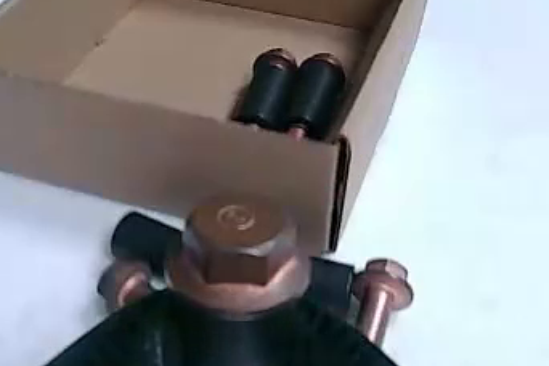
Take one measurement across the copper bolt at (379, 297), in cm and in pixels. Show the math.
Real size: about 1.7 cm
Endpoints: (355, 281), (397, 310)
Size in pixels = sqrt((397 - 355)^2 + (310 - 281)^2) = 51 px
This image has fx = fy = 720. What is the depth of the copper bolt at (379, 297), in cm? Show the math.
Distance = focal length * real size / size in pixels = 720 * 1.7 / 51 = 24.0 cm
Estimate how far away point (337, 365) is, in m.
0.12
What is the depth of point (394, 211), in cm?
28.2
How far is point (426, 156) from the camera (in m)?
0.31
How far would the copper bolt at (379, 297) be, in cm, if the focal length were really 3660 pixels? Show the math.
Distance = focal length * real size / size in pixels = 3660 * 1.7 / 51 = 122.0 cm
